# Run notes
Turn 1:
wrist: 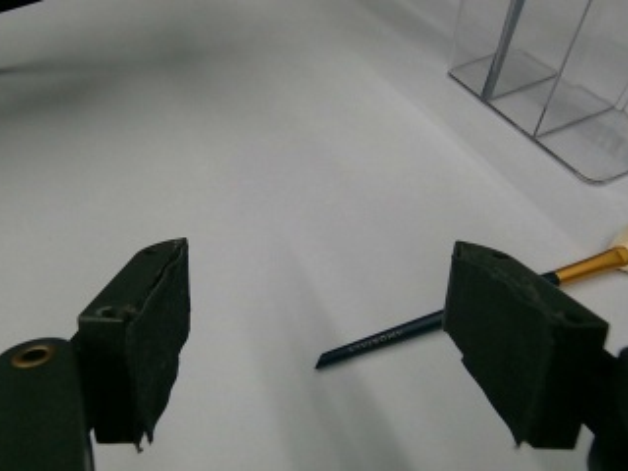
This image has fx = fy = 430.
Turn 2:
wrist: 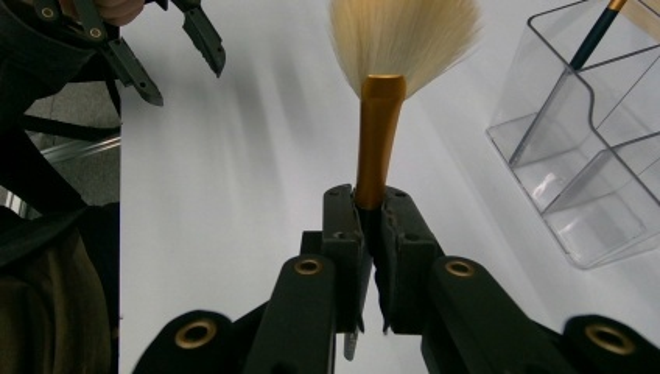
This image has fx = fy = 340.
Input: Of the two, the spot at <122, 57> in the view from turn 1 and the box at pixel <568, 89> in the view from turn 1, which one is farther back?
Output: spot at <122, 57> in the view from turn 1
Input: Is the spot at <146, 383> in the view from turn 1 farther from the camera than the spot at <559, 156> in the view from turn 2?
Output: No.
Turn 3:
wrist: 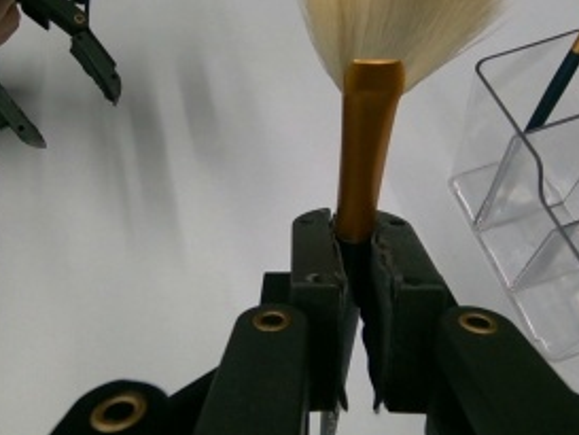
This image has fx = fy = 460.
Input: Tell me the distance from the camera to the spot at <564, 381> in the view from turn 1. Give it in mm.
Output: 70
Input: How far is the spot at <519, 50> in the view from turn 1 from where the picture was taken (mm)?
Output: 235
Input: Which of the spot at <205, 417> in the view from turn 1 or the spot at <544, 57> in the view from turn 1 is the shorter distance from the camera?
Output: spot at <205, 417> in the view from turn 1
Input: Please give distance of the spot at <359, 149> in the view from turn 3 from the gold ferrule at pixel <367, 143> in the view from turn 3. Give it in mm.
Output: 2
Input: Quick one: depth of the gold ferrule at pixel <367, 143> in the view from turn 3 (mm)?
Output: 84
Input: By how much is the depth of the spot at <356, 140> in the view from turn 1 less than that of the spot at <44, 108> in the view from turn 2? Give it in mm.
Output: 977
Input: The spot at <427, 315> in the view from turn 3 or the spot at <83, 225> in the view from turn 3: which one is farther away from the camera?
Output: spot at <83, 225> in the view from turn 3
